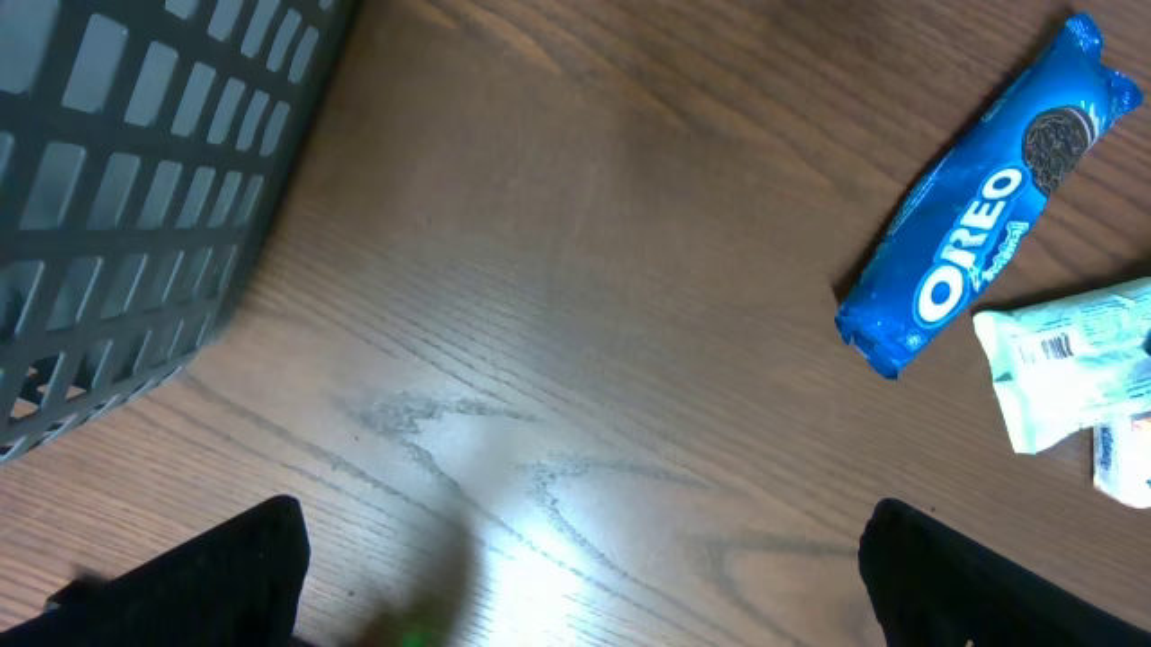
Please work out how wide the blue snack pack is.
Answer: 5.5 cm
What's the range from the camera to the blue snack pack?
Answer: 29.1 cm
